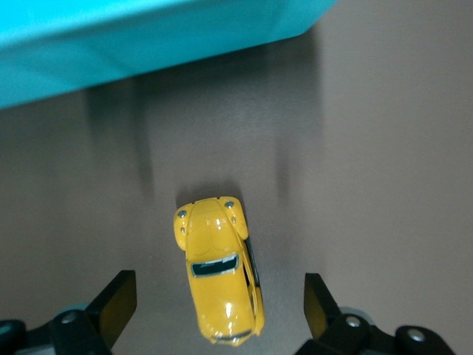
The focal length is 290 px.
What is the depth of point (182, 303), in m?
0.21
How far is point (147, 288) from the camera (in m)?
0.21
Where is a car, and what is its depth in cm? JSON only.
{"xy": [219, 276], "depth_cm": 17.3}
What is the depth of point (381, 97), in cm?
18.9
